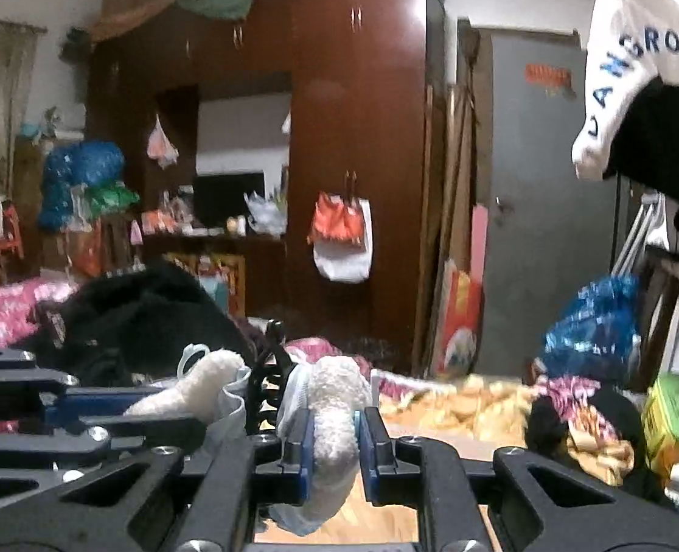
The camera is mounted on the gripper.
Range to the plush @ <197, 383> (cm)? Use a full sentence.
The plush @ <197, 383> lies at roughly 17 centimeters from the camera.

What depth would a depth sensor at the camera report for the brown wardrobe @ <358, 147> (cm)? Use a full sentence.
Looking through the camera, the brown wardrobe @ <358, 147> is about 234 centimeters away.

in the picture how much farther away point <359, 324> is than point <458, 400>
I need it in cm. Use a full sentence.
The depth of point <359, 324> exceeds that of point <458, 400> by 140 centimeters.

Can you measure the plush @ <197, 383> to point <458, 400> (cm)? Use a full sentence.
The actual distance between the plush @ <197, 383> and point <458, 400> is close to 101 centimeters.

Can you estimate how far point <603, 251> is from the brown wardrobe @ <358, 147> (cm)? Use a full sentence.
The Euclidean distance from the brown wardrobe @ <358, 147> to point <603, 251> measures 147 centimeters.

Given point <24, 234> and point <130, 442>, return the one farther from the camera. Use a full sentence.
Seen from the camera, of point <24, 234> and point <130, 442> the further one is point <24, 234>.

